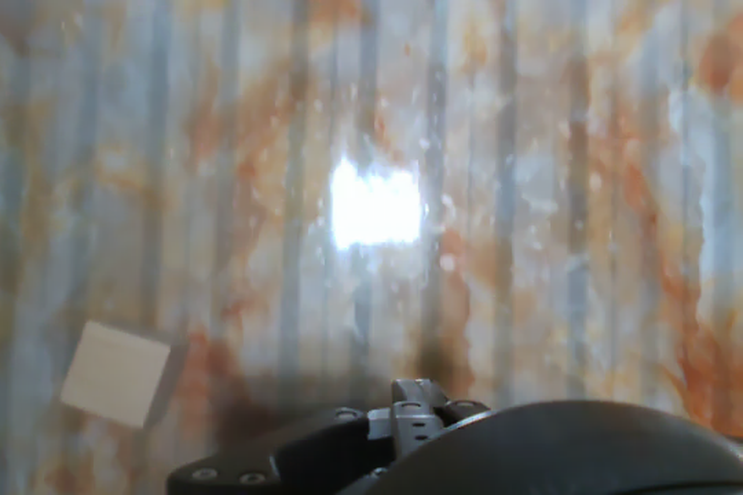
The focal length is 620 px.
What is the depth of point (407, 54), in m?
0.406
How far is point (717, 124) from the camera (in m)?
0.401
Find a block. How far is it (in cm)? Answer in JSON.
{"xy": [127, 365], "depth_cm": 34.8}
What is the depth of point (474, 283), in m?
0.396
